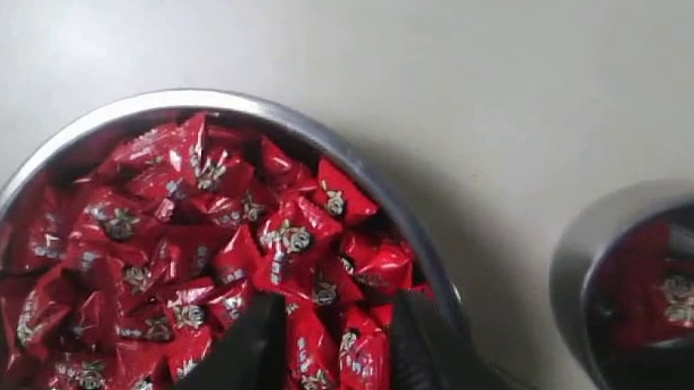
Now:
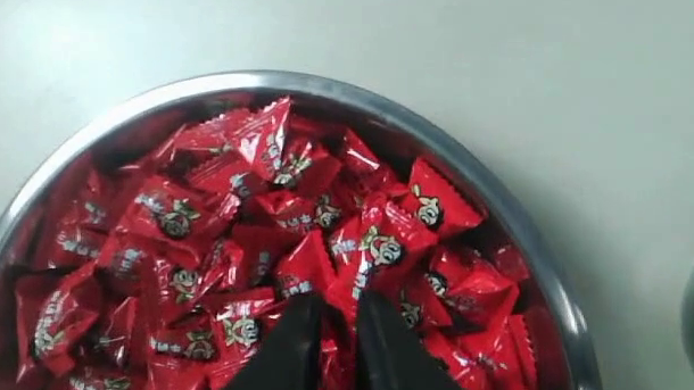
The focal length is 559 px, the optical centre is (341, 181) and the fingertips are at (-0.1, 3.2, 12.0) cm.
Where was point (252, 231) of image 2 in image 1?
[188, 230]
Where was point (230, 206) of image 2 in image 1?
[166, 209]
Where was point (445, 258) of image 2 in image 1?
[354, 242]
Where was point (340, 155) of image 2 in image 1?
[259, 157]
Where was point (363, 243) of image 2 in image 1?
[277, 235]
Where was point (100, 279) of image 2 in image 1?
[69, 277]
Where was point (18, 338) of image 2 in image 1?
[6, 332]
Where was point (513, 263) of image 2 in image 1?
[406, 243]
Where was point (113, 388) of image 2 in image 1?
[90, 369]
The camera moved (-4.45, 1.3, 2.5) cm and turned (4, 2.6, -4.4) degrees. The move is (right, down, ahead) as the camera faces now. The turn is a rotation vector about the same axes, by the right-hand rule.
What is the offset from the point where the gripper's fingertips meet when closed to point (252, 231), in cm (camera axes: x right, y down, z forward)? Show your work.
Same point in image 1: (188, 230)
Lens distortion: small
Corrected for the turn = (188, 230) rotated by (-4, -2.6, 4.4) degrees = (154, 257)
Disparity in x = 154 - 252 = -98 px
Pixels from centre = 154 - 341 = -187 px
Depth = (focal length · move right - pixels from centre · move ahead) / disparity = (559 · (-4.45) - (-187) · 2.5) / (-98) = (-2487.55 - (-467.5)) / (-98) = -2020.05 / (-98) = 20.6 cm
Right of the camera = (x - centre x) · depth / focal length = (252 - 341) · 20.6 / 559 = -3.3 cm
Down from the camera = (y - centre y) · depth / focal length = (231 - 181) · 20.6 / 559 = 1.8 cm
Offset = (right, down, depth) - fingertips = (-3.3, 1.8, 20.6) - (-0.1, 3.2, 12.0) = (-3.2, -1.4, 8.6) cm
If I closed now, would that point be between the fingertips? no
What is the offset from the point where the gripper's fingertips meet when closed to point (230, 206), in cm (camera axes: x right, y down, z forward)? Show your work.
Same point in image 1: (166, 209)
Lens distortion: small
Corrected for the turn = (166, 209) rotated by (-4, -2.6, 4.4) degrees = (134, 234)
Disparity in x = 134 - 230 = -96 px
Pixels from centre = 134 - 341 = -207 px
Depth = (focal length · move right - pixels from centre · move ahead) / disparity = (559 · (-4.45) - (-207) · 2.5) / (-96) = (-2487.55 - (-517.5)) / (-96) = -1970.05 / (-96) = 20.5 cm
Right of the camera = (x - centre x) · depth / focal length = (230 - 341) · 20.5 / 559 = -4.1 cm
Down from the camera = (y - centre y) · depth / focal length = (206 - 181) · 20.5 / 559 = 0.9 cm
Offset = (right, down, depth) - fingertips = (-4.1, 0.9, 20.5) - (-0.1, 3.2, 12.0) = (-4.0, -2.3, 8.5) cm
If I closed now, would that point be between the fingertips? no
